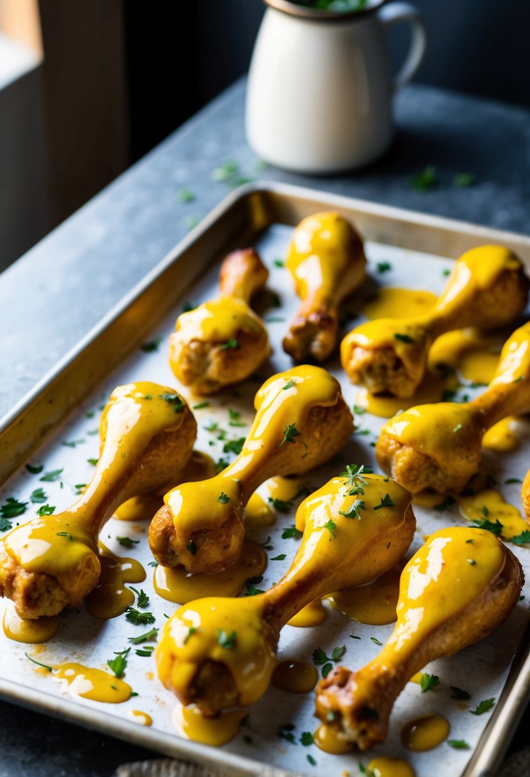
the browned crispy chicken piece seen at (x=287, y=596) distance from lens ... 57.5 centimetres
